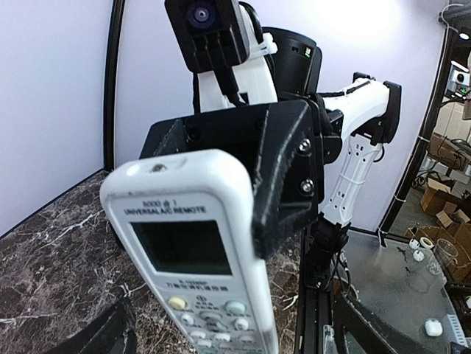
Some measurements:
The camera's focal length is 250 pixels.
Work out how much the end effector should move sideways and vertically to point at the white remote control. 1.6cm left / 5.3cm up
